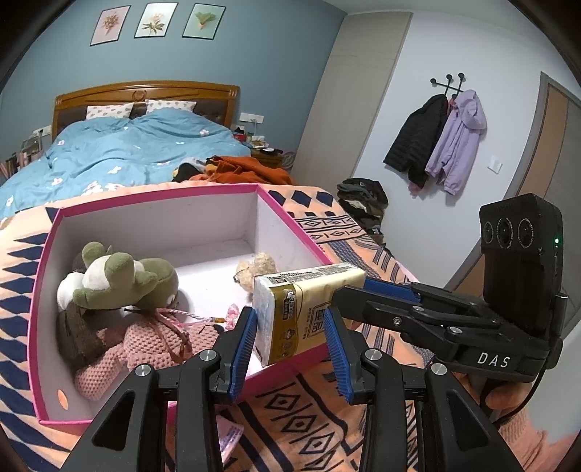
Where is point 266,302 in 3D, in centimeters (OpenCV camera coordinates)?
(-1.3, 2.4, 11.4)

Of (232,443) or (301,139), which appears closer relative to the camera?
(232,443)

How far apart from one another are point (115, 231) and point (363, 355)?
293 millimetres

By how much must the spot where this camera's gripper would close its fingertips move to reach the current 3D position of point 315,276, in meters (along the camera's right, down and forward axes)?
(0.014, -0.022, 0.002)

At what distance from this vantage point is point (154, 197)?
0.228m

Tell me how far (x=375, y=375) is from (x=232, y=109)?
210.2 centimetres

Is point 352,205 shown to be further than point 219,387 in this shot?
Yes

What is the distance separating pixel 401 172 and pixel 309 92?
134.1 cm

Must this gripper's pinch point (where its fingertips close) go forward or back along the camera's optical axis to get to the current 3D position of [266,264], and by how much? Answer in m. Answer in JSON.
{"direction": "forward", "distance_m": 0.082}

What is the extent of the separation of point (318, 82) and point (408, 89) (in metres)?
1.065

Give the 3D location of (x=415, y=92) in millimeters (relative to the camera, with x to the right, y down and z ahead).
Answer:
(879, -1157, 1089)

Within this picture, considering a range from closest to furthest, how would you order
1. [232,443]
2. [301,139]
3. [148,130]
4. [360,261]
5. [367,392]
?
[367,392], [232,443], [360,261], [148,130], [301,139]

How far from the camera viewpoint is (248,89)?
1.592 meters

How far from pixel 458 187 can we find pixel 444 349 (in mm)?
1315

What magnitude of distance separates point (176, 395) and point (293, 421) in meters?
0.171

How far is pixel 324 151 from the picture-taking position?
1.943 metres

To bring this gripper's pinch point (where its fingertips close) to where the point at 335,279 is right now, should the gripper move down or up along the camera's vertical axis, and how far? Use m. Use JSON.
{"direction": "up", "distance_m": 0.020}

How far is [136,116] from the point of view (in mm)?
1135

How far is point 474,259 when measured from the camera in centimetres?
100.5

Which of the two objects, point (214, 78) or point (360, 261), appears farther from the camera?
point (214, 78)

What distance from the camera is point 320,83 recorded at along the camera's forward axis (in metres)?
1.804

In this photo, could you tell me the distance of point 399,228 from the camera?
56.85 inches

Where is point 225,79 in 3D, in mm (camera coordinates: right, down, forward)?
(-572, -1516, 1423)

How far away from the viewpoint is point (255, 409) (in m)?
0.181

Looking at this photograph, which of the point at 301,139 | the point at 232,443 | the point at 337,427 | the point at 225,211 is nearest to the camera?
the point at 232,443

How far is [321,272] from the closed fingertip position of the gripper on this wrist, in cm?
3.2

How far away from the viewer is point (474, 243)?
99.6 centimetres
